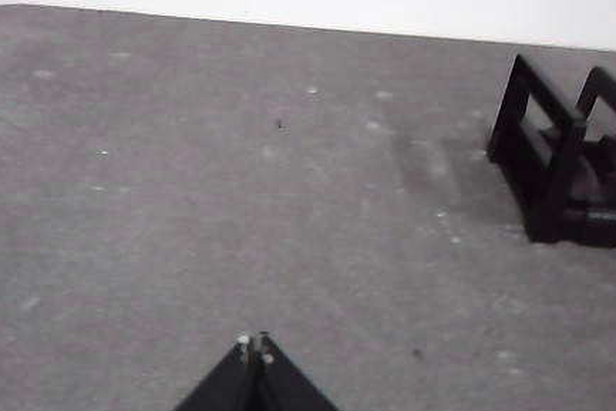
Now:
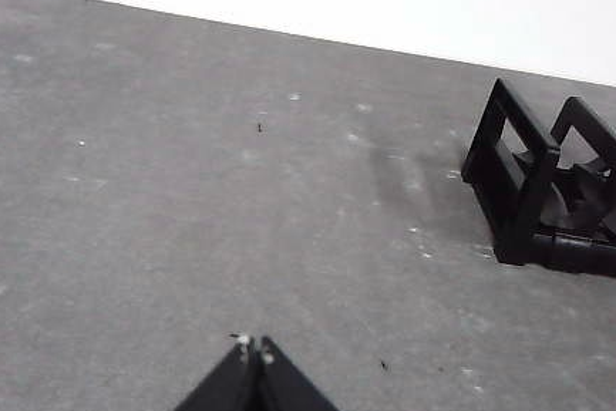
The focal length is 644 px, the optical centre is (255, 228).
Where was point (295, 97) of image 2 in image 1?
[313, 90]
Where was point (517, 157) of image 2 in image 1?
[543, 133]
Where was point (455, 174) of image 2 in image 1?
[481, 155]
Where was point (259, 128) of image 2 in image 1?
[279, 124]
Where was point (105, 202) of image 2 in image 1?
[130, 209]
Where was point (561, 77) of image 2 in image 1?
[584, 48]
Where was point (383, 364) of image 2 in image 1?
[416, 353]
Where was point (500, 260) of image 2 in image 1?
[531, 240]
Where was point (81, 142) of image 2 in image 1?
[104, 152]
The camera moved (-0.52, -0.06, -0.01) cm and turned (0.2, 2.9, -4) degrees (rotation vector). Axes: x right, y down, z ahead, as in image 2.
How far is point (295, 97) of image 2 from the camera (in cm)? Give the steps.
In image 1: (313, 90)
Lens distortion: small
Corrected for the turn = (313, 90) rotated by (-0.2, -2.9, 4) degrees = (290, 96)
Shift in x = 290 − 295 = -5 px, too small to triangulate
Depth ≈ 58.8 cm
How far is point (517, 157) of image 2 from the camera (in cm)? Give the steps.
In image 1: (543, 133)
Lens distortion: small
Corrected for the turn = (543, 133) rotated by (-0.2, -2.9, 4) degrees = (510, 156)
Shift in x = 510 − 517 = -7 px, too small to triangulate
Depth ≈ 44.2 cm
